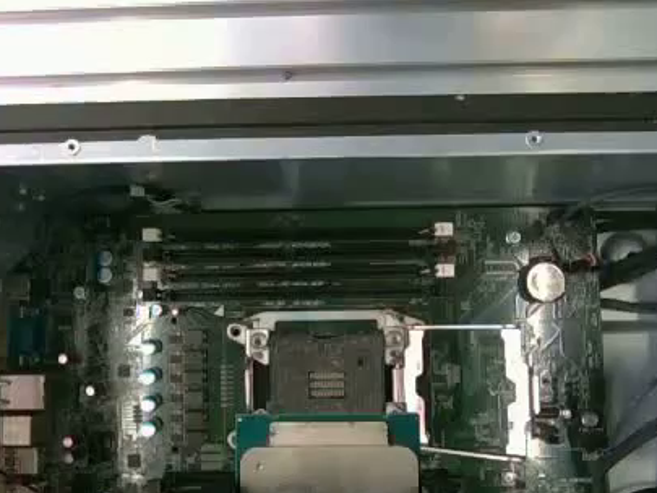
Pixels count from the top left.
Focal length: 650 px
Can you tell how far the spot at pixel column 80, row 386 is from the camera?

326 mm.

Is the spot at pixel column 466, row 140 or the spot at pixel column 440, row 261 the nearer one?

The spot at pixel column 466, row 140.

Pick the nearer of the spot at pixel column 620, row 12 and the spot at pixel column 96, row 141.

The spot at pixel column 96, row 141.

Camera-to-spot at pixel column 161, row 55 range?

372 mm.

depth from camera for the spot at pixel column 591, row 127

197 mm.

